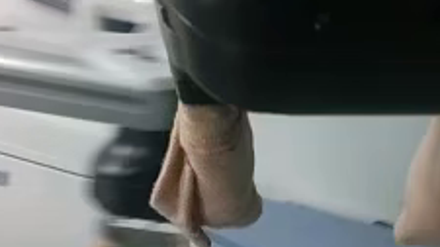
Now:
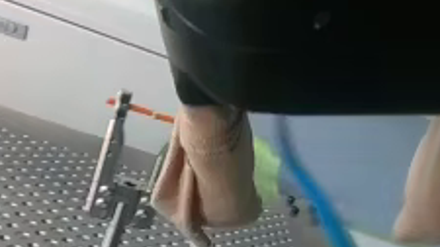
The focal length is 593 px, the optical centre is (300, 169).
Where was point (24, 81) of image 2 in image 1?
[5, 225]
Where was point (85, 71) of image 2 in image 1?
[64, 211]
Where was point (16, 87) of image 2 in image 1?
out of view
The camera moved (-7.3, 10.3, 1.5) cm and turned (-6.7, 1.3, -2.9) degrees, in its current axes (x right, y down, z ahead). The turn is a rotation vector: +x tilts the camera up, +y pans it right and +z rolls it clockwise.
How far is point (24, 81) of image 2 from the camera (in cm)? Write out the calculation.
Match in image 1: (5, 225)
Lens distortion: small
With the camera's turn undone = (5, 225) rotated by (6.7, -1.3, 2.9) degrees = (-12, 140)
Parallax in y = 140 − 81 = 59 px
Pixels from centre = 140 − 169 = -29 px
Depth = (focal length × move down − pixels from centre × move ahead) / parallax = (593 × 10.3 − (-29) × 1.5) / 59 = (6107.9 − (-43.5)) / 59 = 6151.4 / 59 = 104.3 cm
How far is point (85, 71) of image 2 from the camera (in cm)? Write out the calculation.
Match in image 1: (64, 211)
Lens distortion: small
With the camera's turn undone = (64, 211) rotated by (6.7, -1.3, 2.9) degrees = (48, 129)
Parallax in y = 129 − 71 = 58 px
Pixels from centre = 129 − 169 = -40 px
Depth = (focal length × move down − pixels from centre × move ahead) / parallax = (593 × 10.3 − (-40) × 1.5) / 58 = (6107.9 − (-60)) / 58 = 6167.9 / 58 = 106.3 cm
